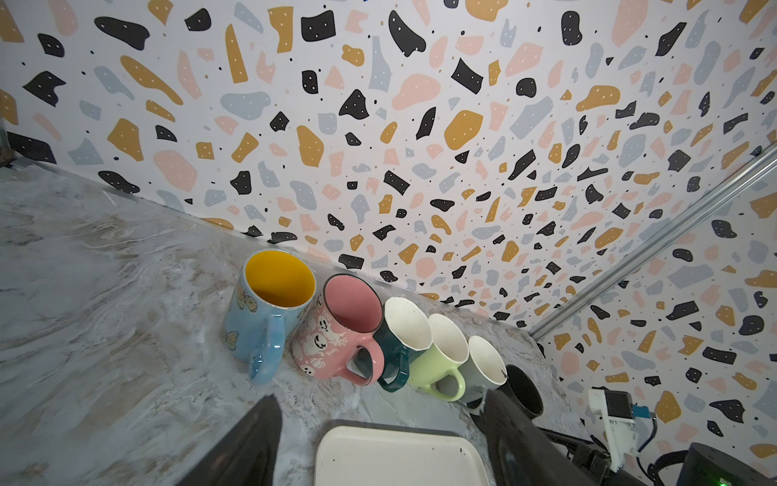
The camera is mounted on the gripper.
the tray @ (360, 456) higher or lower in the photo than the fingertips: lower
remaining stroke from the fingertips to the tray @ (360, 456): 13.8 cm
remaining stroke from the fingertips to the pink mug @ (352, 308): 25.3 cm
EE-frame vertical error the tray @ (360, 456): down by 27.5 cm
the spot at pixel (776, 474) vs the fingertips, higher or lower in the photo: lower
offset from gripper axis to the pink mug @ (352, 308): left by 4.1 cm, down by 14.7 cm
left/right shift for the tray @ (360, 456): left by 2.7 cm
